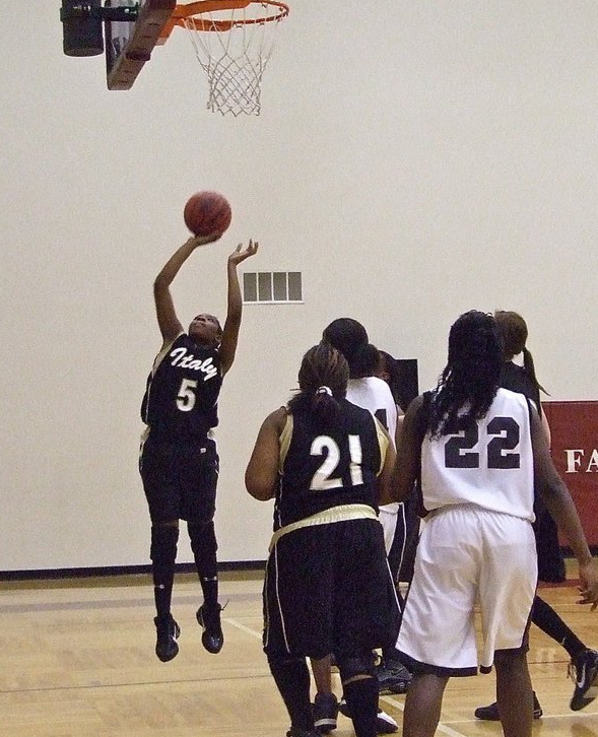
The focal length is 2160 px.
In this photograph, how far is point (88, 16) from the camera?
11057mm

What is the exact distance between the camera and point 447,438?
6877mm

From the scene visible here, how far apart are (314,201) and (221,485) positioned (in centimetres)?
283

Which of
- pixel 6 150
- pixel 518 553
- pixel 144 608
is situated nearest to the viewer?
pixel 518 553

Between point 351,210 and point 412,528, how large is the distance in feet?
30.6

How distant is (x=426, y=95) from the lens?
20864 mm

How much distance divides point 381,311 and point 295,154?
1691mm

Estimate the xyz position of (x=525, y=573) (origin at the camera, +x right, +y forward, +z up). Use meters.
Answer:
(0.72, 6.89, -0.65)

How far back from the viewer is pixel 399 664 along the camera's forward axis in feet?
35.5

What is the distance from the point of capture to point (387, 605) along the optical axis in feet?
26.0

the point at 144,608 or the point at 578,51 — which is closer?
the point at 144,608

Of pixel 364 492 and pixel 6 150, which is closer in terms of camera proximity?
pixel 364 492

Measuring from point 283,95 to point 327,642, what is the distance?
43.2 ft

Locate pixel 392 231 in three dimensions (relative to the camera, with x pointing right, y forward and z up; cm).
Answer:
(89, 2069, 131)

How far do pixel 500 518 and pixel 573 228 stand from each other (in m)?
14.7

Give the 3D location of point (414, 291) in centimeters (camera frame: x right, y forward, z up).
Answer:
(111, 2072, 73)

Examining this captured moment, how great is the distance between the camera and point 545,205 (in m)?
21.2

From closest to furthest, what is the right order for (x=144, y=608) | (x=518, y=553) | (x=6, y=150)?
1. (x=518, y=553)
2. (x=144, y=608)
3. (x=6, y=150)

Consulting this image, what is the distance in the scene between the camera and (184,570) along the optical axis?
786 inches

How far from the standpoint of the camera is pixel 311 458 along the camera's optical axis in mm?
7801

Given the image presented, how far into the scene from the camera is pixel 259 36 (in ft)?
66.5

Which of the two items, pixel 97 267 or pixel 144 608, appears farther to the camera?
pixel 97 267

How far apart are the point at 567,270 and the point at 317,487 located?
13.8 meters
